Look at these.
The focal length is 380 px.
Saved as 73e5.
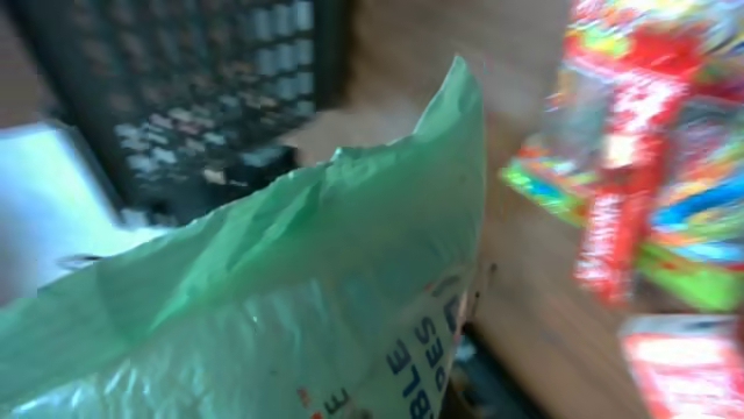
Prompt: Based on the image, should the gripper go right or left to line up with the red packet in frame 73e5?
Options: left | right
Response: right

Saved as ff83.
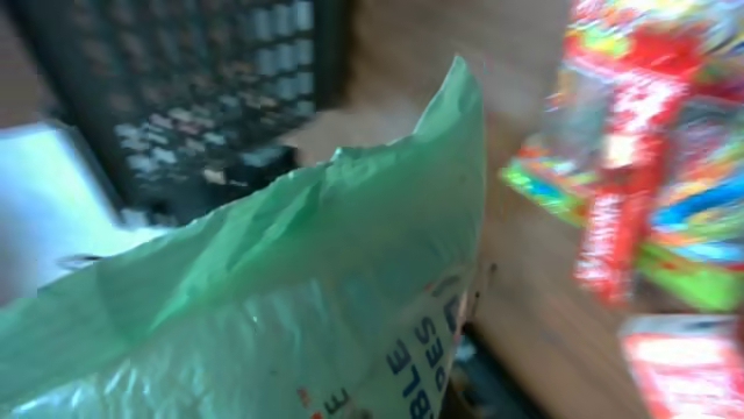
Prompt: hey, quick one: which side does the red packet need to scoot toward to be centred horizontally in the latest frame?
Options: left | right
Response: left

